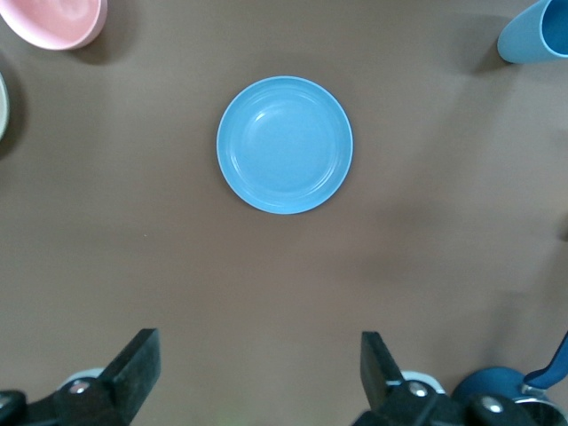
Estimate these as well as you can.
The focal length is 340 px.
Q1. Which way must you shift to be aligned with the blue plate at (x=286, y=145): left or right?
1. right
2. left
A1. 1

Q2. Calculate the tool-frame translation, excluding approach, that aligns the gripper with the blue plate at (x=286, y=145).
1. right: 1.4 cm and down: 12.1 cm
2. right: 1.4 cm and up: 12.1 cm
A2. 2

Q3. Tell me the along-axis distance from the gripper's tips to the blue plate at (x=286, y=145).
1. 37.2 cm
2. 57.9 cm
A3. 1

